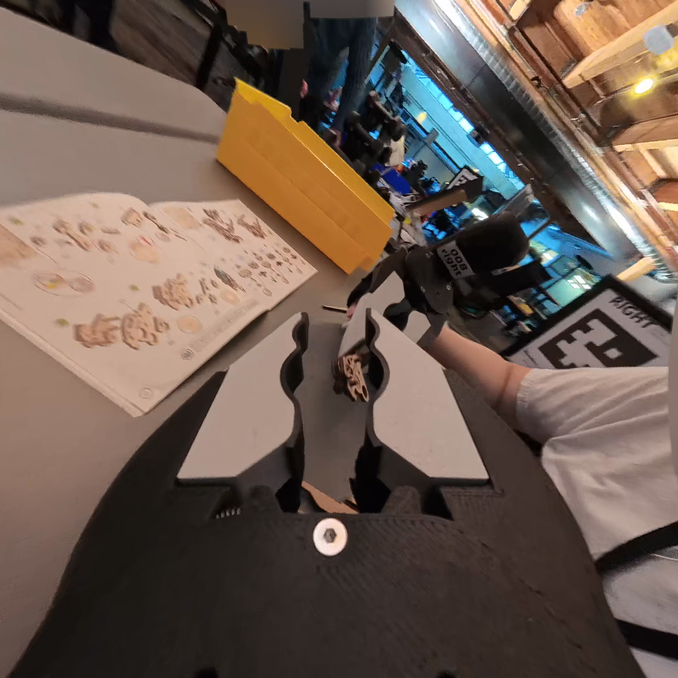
(1) If I'm looking through this camera, how far away is the yellow bin located at 304,179 (centimetres)? Just the number.
Solution: 40.9
(2) What's the z-distance of the white sleeve located at 576,400 from the camera (centimetres)? Just the number.
Solution: 35.2
(3) Has the point at 166,283 got more than 40 centimeters of space between it and the camera? (yes/no)
Solution: no
(4) What's the z-distance of the open instruction booklet located at 147,290 from the camera (centimetres)? Just the number.
Solution: 19.0
(5) I need to know: is the grey table located at 91,147 nearer the camera than the point at 367,60 is? (yes/no)
Solution: yes
(6) Am I right that the point at 354,442 is closer to the camera than the point at 596,384, or not? (yes/no)
Solution: yes
